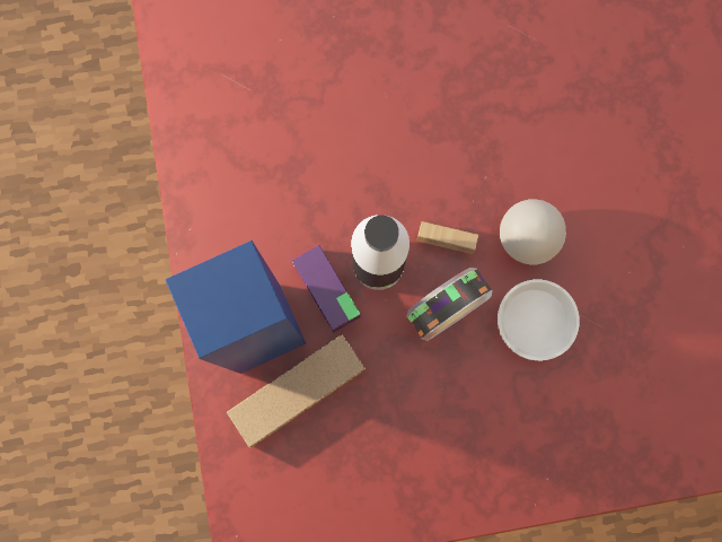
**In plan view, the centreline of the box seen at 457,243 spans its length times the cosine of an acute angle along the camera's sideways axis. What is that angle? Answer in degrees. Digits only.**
14

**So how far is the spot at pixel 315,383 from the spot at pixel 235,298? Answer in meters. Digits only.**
0.227

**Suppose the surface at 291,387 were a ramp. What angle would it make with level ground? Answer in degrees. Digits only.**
0

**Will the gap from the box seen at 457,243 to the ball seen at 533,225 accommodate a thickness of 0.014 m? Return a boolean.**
true

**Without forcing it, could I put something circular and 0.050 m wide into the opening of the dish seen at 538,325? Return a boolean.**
true

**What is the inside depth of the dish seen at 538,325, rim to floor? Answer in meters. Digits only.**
0.018

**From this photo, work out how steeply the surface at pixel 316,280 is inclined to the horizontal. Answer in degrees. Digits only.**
0

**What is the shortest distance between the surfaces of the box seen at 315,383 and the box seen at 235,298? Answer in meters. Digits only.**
0.015

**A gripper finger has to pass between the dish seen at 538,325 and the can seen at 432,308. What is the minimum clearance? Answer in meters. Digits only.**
0.017

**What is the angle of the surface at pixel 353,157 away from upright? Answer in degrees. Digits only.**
90

